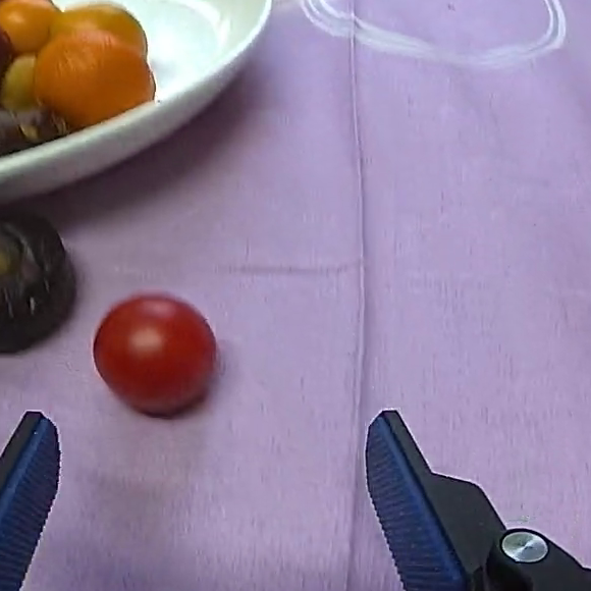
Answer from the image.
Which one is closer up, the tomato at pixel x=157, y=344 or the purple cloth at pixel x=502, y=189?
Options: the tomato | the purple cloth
the tomato
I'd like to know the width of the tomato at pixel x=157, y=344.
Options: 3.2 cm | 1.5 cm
3.2 cm
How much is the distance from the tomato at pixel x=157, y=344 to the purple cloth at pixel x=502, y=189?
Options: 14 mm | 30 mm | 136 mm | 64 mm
136 mm
